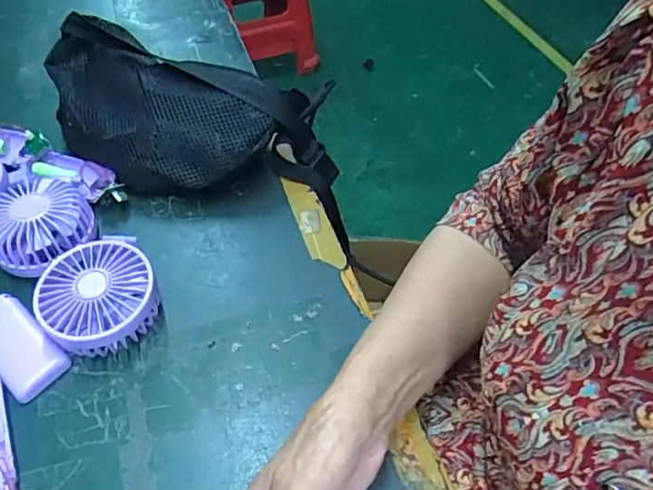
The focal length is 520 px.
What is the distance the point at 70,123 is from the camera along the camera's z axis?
0.50 meters

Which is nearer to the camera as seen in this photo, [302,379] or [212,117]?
[302,379]

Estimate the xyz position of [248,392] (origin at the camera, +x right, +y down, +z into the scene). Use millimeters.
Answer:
(-57, 107, 374)

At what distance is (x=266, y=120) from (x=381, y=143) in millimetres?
1333

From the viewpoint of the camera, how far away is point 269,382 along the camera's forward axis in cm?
37.9

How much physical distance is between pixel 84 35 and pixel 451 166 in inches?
53.64

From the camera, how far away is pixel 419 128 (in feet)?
6.02

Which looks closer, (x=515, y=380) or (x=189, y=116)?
(x=515, y=380)

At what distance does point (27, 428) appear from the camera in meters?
0.35

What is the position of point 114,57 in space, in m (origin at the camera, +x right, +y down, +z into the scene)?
(-0.217, -0.192, 0.515)

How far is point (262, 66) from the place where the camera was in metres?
1.75

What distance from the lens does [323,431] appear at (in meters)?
0.28

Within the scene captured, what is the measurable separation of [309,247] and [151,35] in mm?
402

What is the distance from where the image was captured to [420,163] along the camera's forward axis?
5.638 feet

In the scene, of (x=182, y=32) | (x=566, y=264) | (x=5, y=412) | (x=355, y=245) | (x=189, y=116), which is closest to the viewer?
(x=566, y=264)

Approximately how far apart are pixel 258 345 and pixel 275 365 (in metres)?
0.02

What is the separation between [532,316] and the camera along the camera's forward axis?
280mm

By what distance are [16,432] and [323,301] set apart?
0.789ft

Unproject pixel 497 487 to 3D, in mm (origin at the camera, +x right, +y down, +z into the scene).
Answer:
(103, 148, 325)

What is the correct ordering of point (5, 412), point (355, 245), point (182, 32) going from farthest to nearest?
point (355, 245) > point (182, 32) > point (5, 412)

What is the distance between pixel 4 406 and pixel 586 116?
406mm

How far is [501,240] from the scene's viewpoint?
0.38 metres

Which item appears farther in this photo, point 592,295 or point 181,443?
point 181,443
